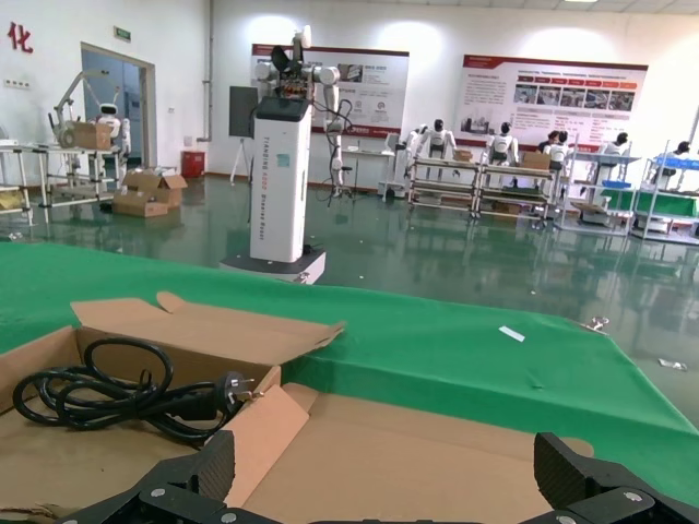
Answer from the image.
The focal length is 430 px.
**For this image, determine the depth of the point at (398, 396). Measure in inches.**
19.1 in

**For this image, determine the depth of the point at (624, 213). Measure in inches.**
210.4 in

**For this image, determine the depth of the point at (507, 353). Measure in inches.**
23.6 in

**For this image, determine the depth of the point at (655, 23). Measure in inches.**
216.6 in

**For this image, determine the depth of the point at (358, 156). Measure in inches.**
256.6 in

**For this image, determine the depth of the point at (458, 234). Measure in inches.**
193.1 in

